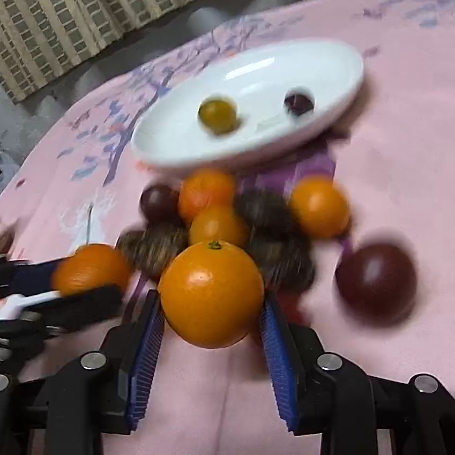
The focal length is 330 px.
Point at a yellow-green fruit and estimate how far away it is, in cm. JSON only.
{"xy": [217, 114], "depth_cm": 30.1}
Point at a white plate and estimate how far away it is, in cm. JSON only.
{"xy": [340, 63], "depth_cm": 30.4}
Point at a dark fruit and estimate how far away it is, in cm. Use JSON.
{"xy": [299, 103], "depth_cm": 26.5}
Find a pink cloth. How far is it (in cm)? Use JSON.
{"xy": [452, 173], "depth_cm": 16.9}
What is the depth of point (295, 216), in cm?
17.2
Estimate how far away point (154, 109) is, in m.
0.39
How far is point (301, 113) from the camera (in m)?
0.27
